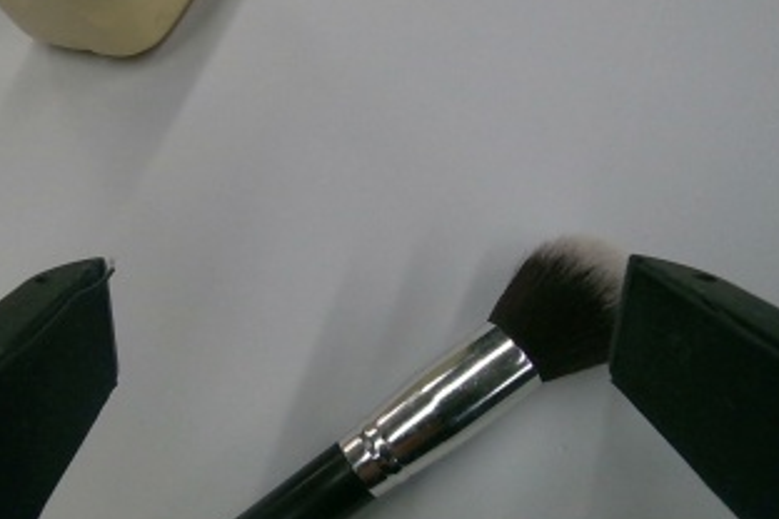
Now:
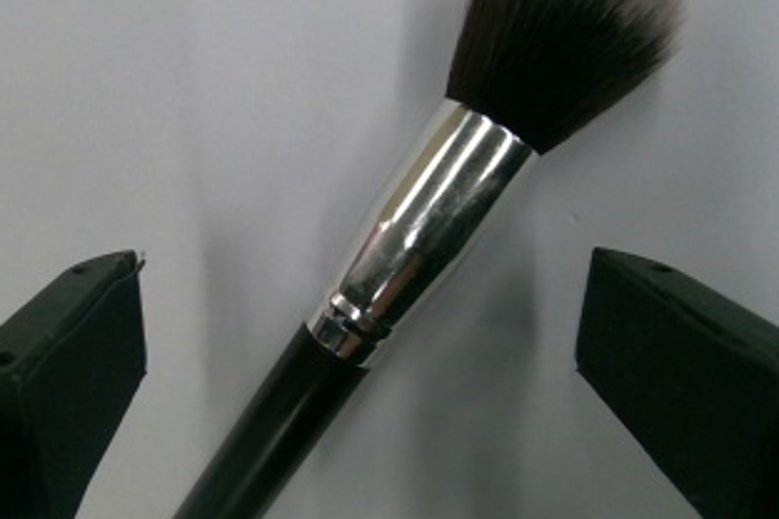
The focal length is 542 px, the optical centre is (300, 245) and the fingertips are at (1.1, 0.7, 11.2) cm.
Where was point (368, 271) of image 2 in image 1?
[399, 416]
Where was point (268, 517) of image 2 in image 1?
out of view
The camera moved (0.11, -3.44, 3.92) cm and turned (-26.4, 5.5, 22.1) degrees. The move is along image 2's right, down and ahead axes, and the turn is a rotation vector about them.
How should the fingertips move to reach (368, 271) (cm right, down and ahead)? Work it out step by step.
In image 1: (399, 416)
Lens distortion: small
Corrected for the turn = (399, 416) rotated by (26.4, -5.5, -22.1) degrees = (352, 127)
Disparity in y = 127 - 271 = -144 px
Pixels from centre = 127 - 245 = -118 px
Depth = (focal length · move down - pixels from centre · move ahead) / disparity = (542 · (-3.44) - (-118) · 3.92) / (-144) = (-1864.48 - (-462.56)) / (-144) = -1401.92 / (-144) = 9.7 cm
Right of the camera = (x - centre x) · depth / focal length = (368 - 300) · 9.7 / 542 = 1.2 cm
Down from the camera = (y - centre y) · depth / focal length = (271 - 245) · 9.7 / 542 = 0.5 cm
Offset = (right, down, depth) - fingertips = (1.2, 0.5, 9.7) - (1.1, 0.7, 11.2) = (0.1, -0.2, -1.5) cm
Between the fingers? yes
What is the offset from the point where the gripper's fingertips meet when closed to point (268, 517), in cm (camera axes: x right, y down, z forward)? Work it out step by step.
In image 1: out of view, so can't triangulate
Estimated depth ≈ 13.0 cm
Right of the camera = (x - centre x) · depth / focal length = (268 - 300) · 13.0 / 542 = -0.8 cm
Down from the camera = (y - centre y) · depth / focal length = (517 - 245) · 13.0 / 542 = 6.5 cm
Offset = (right, down, depth) - fingertips = (-0.8, 6.5, 13.0) - (1.1, 0.7, 11.2) = (-1.9, 5.8, 1.8) cm
Between the fingers? no
